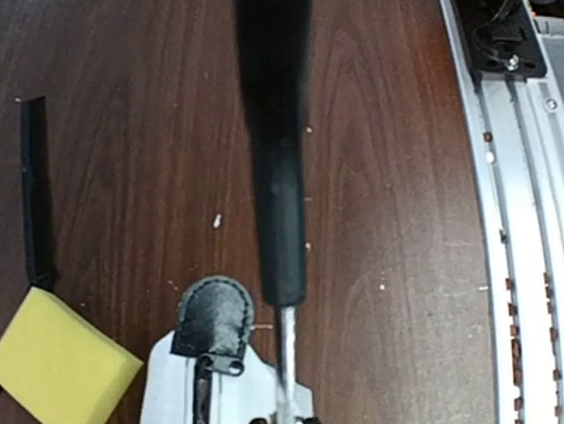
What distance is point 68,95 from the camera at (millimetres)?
~377 mm
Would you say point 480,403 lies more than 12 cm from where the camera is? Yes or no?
Yes
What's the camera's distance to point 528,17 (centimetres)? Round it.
~36 cm
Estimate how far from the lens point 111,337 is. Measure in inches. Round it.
~12 in
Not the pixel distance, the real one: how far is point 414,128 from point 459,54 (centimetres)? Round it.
~9 cm
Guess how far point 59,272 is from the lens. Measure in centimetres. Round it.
~32 cm
